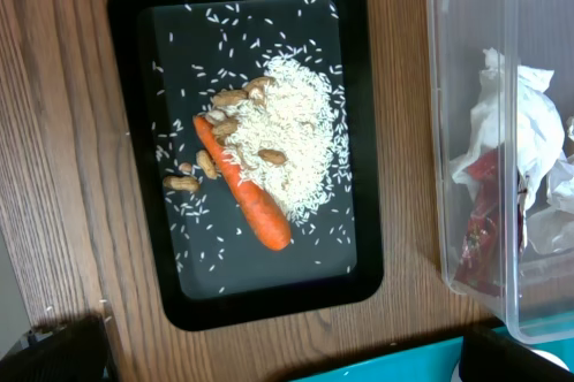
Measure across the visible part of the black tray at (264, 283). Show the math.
Real span ≈ 20.5 cm
Edges: (137, 166), (375, 148)
Apparent span = √((375 − 137)² + (166 − 148)²) = 239 px
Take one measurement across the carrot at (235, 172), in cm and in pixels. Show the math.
Real span ≈ 12.8 cm
Edges: (197, 116), (284, 246)
Apparent span = √((284 − 197)² + (246 − 116)²) = 156 px
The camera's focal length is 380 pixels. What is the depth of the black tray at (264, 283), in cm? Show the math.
Distance = focal length × real span / apparent span = 380 × 20.5 / 239 = 32.6 cm
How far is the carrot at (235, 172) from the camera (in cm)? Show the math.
Distance = focal length × real span / apparent span = 380 × 12.8 / 156 = 31.2 cm
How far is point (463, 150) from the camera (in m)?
0.33
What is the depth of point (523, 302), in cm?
38.5
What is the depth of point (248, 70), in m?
0.31
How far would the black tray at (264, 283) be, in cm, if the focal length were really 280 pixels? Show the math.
Distance = focal length × real span / apparent span = 280 × 20.5 / 239 = 24.0 cm
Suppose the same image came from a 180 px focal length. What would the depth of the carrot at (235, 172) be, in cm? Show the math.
Distance = focal length × real span / apparent span = 180 × 12.8 / 156 = 14.8 cm
